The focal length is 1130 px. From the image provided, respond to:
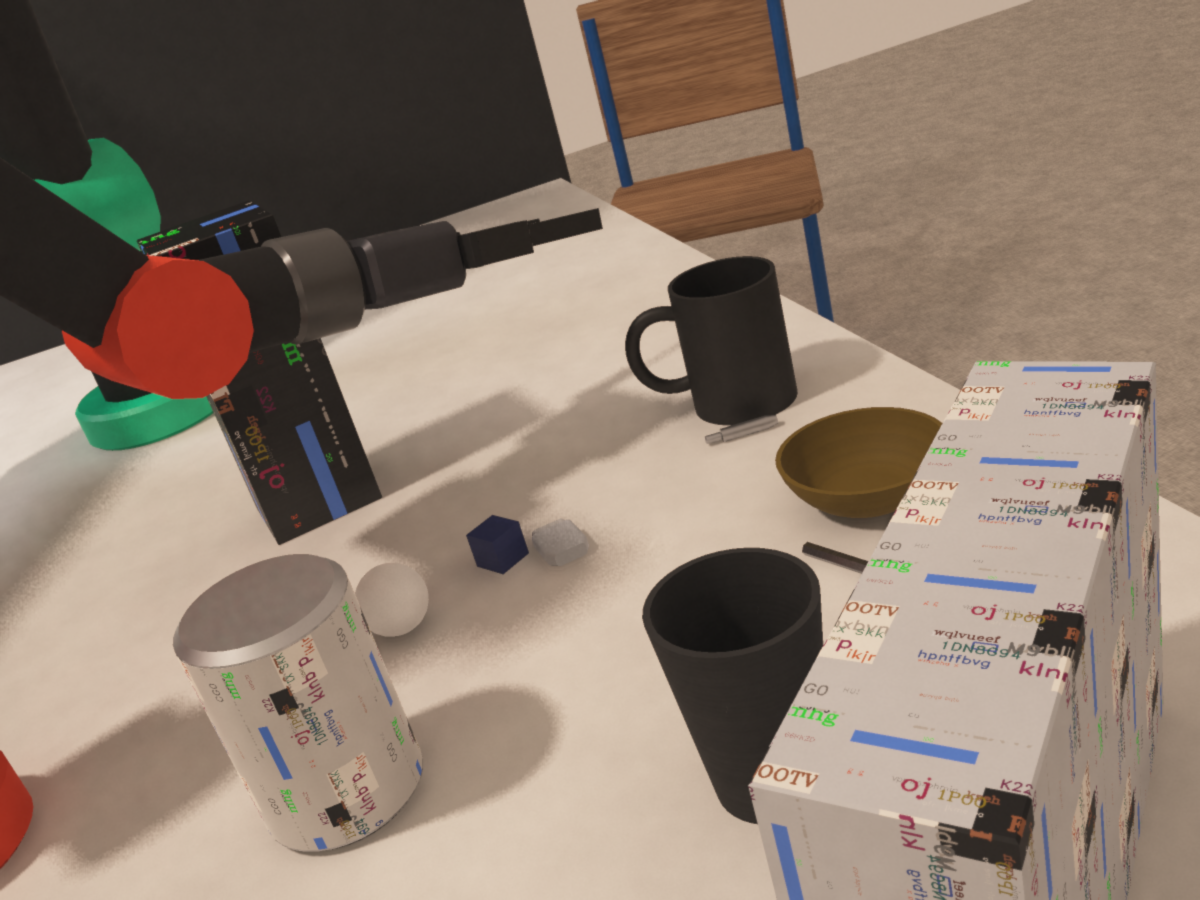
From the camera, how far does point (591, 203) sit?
4.291 ft

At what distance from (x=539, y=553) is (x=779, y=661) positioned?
0.277 m

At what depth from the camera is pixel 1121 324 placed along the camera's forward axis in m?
2.370

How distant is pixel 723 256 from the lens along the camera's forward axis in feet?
11.017

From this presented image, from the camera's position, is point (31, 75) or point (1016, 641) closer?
point (1016, 641)

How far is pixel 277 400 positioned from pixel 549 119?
0.815 meters

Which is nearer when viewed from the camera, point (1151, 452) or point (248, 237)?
point (1151, 452)

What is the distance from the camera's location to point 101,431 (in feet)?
3.170

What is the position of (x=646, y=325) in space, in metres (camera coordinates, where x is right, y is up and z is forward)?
(0.030, 0.081, 0.738)

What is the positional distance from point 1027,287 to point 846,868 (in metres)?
2.614

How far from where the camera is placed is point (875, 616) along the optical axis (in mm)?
295

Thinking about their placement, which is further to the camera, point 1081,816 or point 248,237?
point 248,237

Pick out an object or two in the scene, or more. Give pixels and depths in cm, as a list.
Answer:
- mug (724, 341): 71.0 cm
- plug (742, 429): 71.7 cm

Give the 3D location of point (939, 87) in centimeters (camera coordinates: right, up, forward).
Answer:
(135.0, 144.2, 449.5)

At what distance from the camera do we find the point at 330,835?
477 mm

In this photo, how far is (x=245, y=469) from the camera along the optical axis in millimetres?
720

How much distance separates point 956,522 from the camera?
1.059 feet

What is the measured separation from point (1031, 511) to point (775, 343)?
1.350 ft
